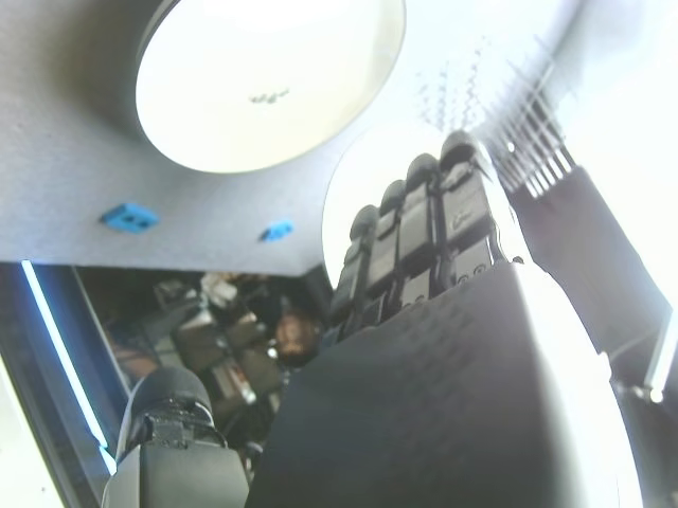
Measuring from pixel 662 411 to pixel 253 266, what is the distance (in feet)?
2.565

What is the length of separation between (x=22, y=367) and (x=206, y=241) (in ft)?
0.944

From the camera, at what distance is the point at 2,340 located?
17.11 inches

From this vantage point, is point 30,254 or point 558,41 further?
point 558,41

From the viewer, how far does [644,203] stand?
0.529m

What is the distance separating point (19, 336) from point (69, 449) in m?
0.164

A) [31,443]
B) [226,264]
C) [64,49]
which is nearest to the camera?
[64,49]

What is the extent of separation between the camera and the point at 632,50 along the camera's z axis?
430 millimetres

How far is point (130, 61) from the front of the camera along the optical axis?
0.191m

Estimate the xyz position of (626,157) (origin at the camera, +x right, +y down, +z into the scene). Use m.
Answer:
(0.397, -0.171, 0.520)

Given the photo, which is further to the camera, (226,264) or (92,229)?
(226,264)

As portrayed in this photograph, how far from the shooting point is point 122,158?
0.252m

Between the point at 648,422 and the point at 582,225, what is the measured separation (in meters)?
0.366

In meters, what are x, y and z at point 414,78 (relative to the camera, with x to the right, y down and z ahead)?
(0.054, -0.203, 0.368)

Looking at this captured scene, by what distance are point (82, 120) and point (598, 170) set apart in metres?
0.660

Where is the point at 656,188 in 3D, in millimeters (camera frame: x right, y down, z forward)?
(432, -121, 507)

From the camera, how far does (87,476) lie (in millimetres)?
447

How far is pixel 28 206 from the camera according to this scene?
0.795 ft

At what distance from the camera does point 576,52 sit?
1.586ft

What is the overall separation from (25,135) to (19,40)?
63 mm

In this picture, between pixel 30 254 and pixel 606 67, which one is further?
pixel 606 67

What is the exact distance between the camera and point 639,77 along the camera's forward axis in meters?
0.448

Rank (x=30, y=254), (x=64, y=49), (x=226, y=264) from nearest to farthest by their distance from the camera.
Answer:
(x=64, y=49), (x=30, y=254), (x=226, y=264)
